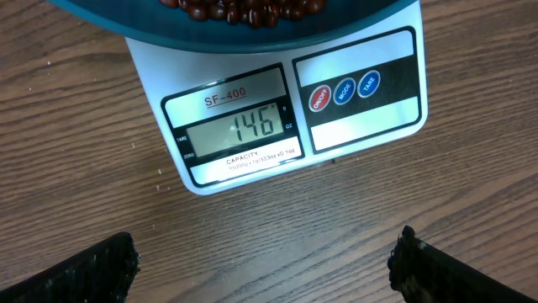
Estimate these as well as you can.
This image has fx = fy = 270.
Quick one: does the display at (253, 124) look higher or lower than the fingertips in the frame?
higher
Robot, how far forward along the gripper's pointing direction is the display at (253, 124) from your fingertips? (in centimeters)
7.5
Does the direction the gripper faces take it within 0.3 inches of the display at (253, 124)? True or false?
false
